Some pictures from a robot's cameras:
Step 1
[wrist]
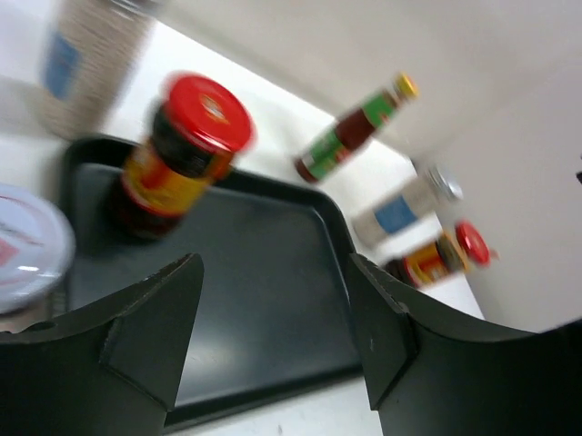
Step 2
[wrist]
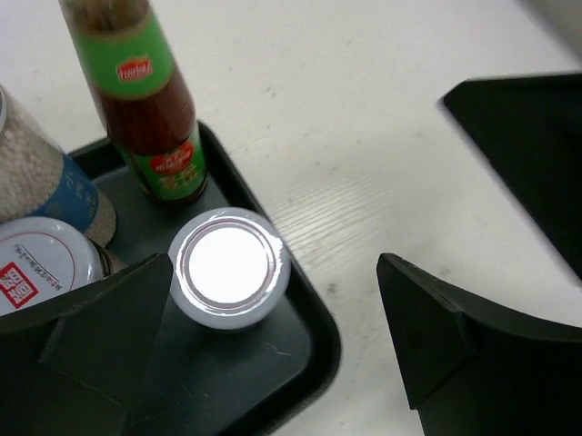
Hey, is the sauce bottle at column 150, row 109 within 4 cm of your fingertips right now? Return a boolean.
false
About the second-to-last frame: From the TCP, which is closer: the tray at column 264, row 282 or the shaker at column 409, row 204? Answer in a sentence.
I'd say the tray.
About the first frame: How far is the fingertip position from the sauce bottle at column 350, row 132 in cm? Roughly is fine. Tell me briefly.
Looks like 35 cm.
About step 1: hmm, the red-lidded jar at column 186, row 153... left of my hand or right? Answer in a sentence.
Pretty sure it's left.
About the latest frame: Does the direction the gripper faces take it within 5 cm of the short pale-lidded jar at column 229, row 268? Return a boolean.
true
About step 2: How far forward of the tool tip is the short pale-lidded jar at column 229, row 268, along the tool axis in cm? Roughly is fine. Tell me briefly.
Around 1 cm forward.
